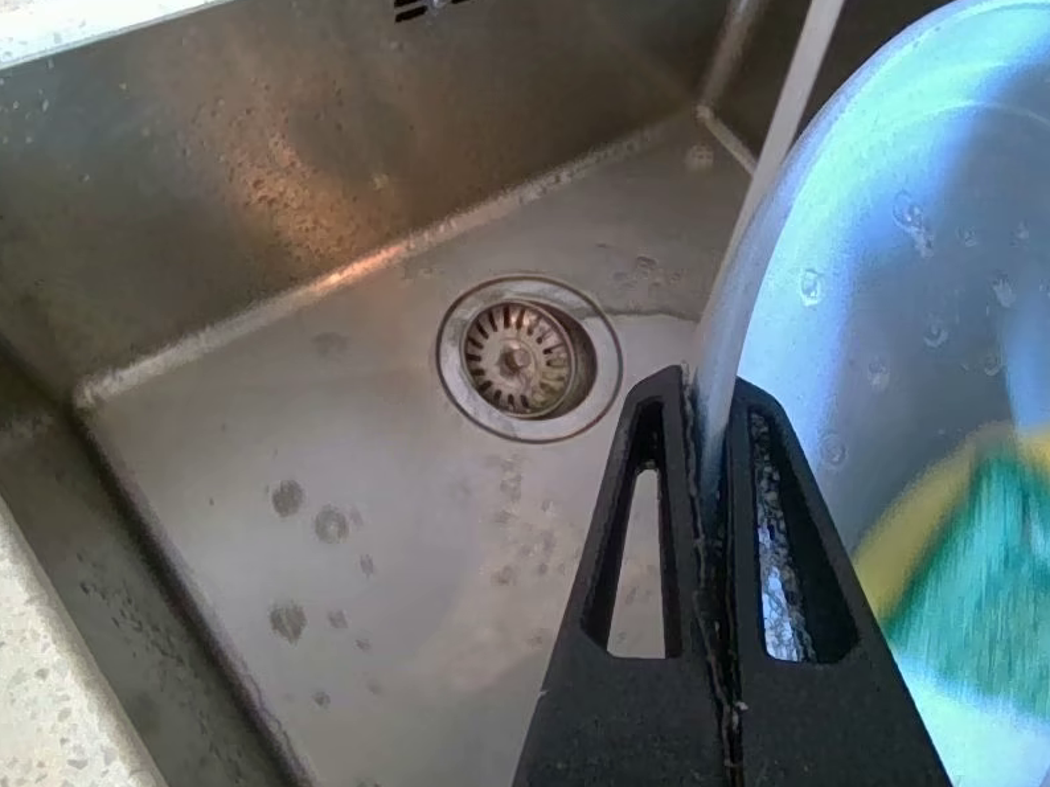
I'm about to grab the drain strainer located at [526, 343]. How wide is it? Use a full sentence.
The physical width of the drain strainer located at [526, 343] comes out to 11.4 centimeters.

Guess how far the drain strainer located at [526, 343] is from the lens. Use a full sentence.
Seen from the camera, the drain strainer located at [526, 343] lies at a depth of 54.3 centimeters.

